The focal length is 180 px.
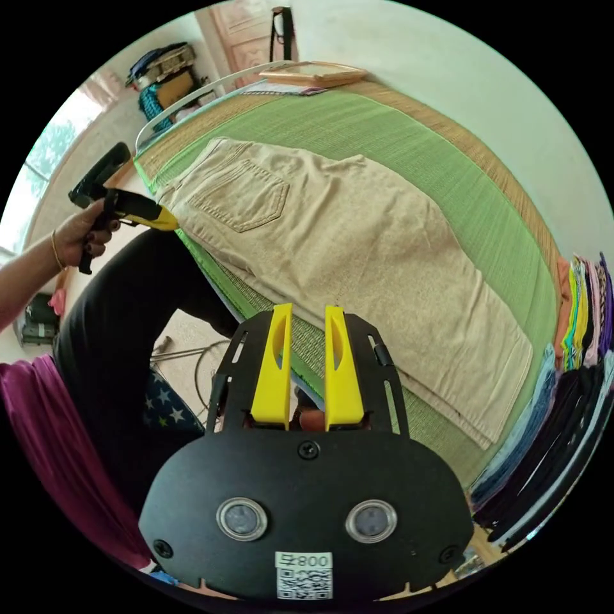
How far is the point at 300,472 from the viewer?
39 millimetres

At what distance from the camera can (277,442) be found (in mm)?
46

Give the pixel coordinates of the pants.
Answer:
(345, 256)

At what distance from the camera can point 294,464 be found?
0.134 feet

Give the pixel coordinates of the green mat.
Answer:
(409, 135)

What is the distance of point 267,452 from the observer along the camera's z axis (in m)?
0.04

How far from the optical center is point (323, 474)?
0.126ft
